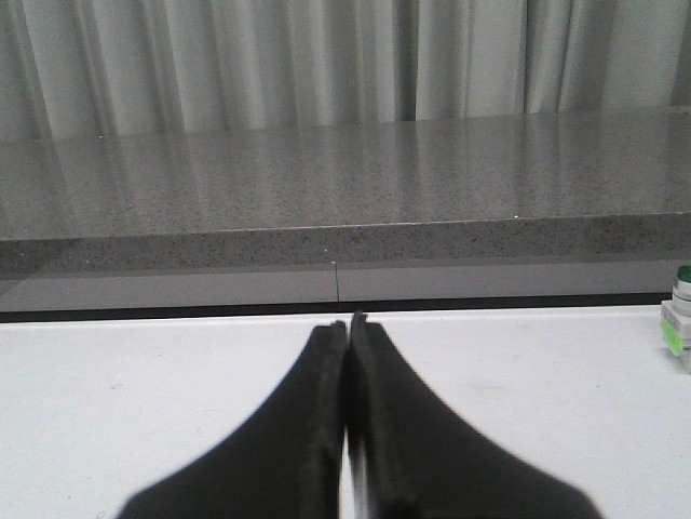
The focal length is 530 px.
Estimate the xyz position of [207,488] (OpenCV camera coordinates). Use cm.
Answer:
(-1.6, 2.9, 6.1)

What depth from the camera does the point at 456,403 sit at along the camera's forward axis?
15.97 inches

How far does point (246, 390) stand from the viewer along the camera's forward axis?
43.8 cm

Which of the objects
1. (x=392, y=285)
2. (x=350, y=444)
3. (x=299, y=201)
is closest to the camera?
(x=350, y=444)

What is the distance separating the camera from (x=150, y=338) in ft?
1.739

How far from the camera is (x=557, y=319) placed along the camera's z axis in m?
0.505

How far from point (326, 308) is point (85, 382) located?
23.3 centimetres

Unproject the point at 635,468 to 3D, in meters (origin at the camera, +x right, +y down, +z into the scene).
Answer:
(0.182, 0.147, 0.336)

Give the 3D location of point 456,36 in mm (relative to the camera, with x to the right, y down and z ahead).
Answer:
(213, -385, 1031)

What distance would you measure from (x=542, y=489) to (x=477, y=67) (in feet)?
3.466

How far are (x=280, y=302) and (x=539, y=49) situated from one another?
75.3 cm

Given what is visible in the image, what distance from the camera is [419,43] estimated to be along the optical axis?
3.329ft

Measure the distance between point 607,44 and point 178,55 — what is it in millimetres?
844

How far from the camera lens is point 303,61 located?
107.2cm

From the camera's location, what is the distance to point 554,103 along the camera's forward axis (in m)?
1.045

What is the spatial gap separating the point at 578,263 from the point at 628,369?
0.121 m

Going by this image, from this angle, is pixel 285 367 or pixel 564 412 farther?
pixel 285 367

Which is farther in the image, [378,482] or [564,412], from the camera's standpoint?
[564,412]

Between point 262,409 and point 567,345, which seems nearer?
point 262,409

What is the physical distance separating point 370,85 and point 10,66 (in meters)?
0.750

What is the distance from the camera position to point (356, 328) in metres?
0.119

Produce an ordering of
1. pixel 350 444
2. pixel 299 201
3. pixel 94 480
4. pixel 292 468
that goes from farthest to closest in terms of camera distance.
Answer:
pixel 299 201 > pixel 94 480 > pixel 350 444 > pixel 292 468

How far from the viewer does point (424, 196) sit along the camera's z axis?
585 millimetres
